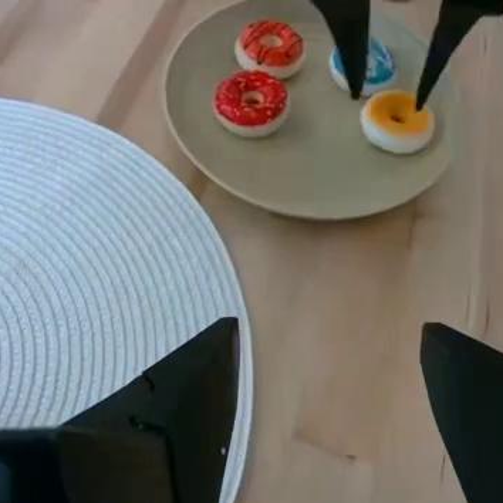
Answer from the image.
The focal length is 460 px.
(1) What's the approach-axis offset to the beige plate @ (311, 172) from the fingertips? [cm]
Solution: About 20.5 centimetres.
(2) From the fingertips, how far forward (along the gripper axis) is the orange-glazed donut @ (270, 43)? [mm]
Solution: That'd be 258 millimetres.
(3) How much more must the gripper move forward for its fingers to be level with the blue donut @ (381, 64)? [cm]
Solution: About 26.3 centimetres, forward only.
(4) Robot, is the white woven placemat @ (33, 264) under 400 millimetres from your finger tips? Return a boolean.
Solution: True
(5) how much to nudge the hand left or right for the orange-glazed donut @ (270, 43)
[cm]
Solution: Around 2.8 centimetres to the left.
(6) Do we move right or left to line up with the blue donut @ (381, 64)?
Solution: Right, I think.
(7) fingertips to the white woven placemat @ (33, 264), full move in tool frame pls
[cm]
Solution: It's 15.7 centimetres to the left, 3.5 centimetres down and 14.3 centimetres forward in the gripper's frame.
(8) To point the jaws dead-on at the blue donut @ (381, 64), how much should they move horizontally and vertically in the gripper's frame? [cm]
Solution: In the gripper frame, pointing the fingers straight at the blue donut @ (381, 64) calls for a shift of 5.1 centimetres to the right and 7.5 centimetres up.
